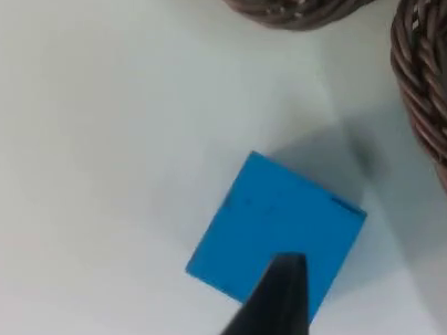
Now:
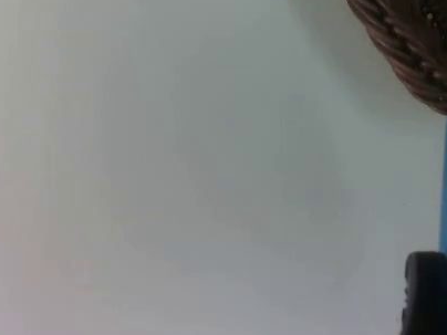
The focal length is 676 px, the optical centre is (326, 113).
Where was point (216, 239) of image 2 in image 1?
[56, 204]
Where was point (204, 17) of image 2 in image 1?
out of view
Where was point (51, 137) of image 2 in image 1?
out of view
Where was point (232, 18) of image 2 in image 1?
out of view
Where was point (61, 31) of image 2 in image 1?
out of view
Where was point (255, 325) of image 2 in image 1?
[115, 289]
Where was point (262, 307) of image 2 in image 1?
[121, 268]
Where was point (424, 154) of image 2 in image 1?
[275, 74]
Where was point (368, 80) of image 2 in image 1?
[203, 0]
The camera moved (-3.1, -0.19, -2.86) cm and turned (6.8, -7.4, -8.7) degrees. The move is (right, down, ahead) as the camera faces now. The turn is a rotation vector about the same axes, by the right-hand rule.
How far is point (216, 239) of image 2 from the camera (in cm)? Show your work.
Same point in image 1: (56, 204)
Lens distortion: small
With the camera's turn undone = (56, 204) rotated by (-6.8, 7.4, 8.7) degrees = (132, 247)
Shift in x = 132 - 216 = -84 px
Pixels from centre = 132 - 326 = -194 px
Depth = (focal length * move right - pixels from centre * move ahead) / shift = (676 * (-3.1) - (-194) * (-2.86)) / (-84) = (-2095.6 - 554.84) / (-84) = -2650.44 / (-84) = 31.6 cm
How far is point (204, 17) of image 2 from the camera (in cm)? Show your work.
Same point in image 1: out of view, so can't triangulate
Depth by eye ≈ 35.7 cm
